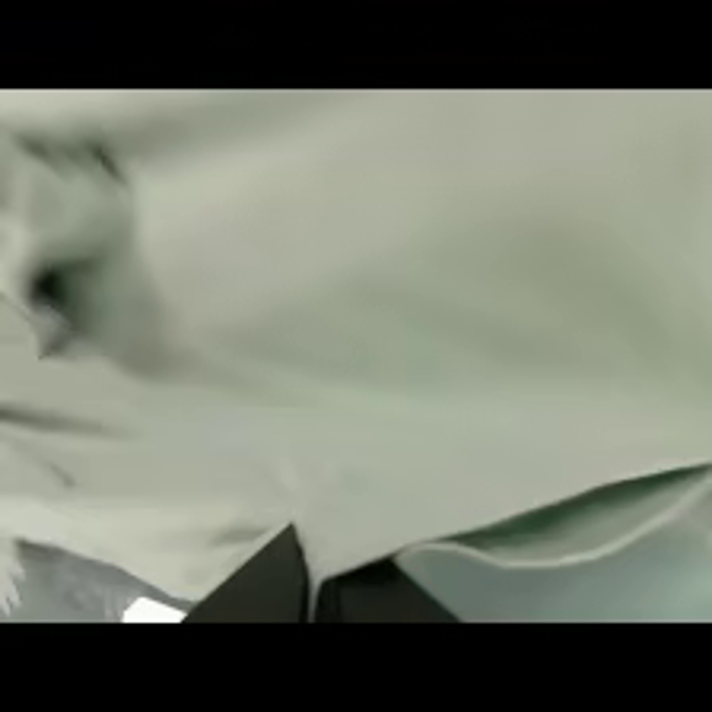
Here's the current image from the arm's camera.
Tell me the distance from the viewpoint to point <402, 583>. about 147 millimetres
